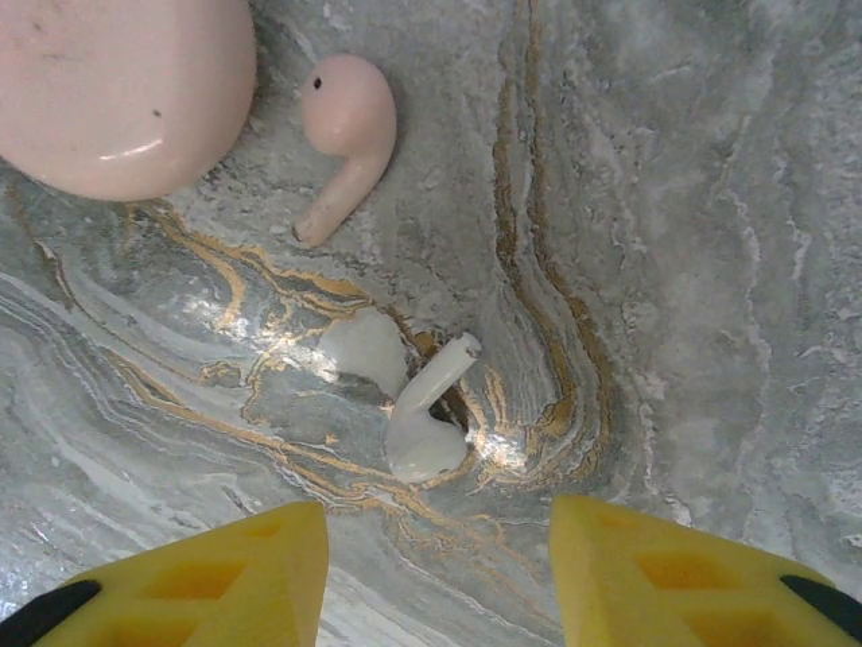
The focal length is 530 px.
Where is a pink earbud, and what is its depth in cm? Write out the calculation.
Pixel: (344, 135)
Edge pixels: (343, 222), (353, 55)
Size in the image = sqrt((353 - 343)^2 + (222 - 55)^2) = 167 px
Real size: about 2.7 cm
Depth = focal length * real size / size in the image = 530 * 2.7 / 167 = 8.6 cm
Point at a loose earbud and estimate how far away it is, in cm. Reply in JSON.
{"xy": [426, 425], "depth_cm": 11.0}
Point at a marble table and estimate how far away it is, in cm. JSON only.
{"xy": [701, 202], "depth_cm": 8.9}
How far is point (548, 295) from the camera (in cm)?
9.9
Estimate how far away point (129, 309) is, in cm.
11.2
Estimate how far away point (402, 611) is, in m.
0.136
